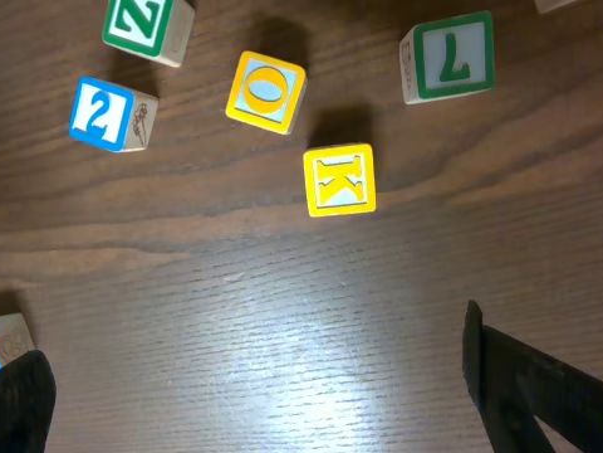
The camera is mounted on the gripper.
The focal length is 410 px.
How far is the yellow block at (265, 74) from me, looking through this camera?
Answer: Roughly 0.178 metres
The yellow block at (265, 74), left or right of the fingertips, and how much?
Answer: 0.008 metres right
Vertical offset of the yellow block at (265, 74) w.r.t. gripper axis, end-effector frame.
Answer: 0.057 metres up
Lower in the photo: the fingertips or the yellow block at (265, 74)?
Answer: The fingertips
